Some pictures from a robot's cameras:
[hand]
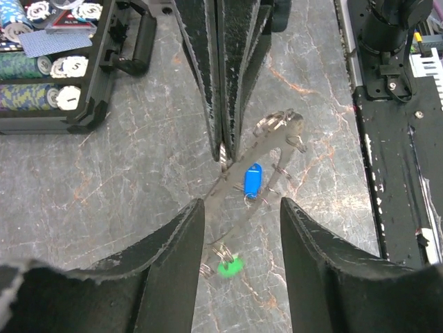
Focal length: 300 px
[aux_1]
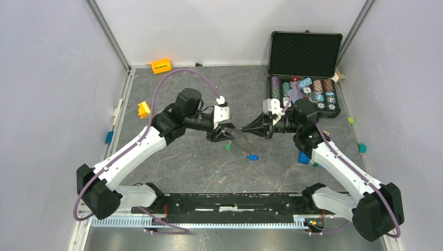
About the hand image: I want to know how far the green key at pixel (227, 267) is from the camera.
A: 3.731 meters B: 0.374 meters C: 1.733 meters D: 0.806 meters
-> B
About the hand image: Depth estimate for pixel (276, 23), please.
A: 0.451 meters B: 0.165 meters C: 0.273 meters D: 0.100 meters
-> B
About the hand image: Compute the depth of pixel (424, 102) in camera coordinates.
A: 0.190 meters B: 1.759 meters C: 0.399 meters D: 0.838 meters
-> C
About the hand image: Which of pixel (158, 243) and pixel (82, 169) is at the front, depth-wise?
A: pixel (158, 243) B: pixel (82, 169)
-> A
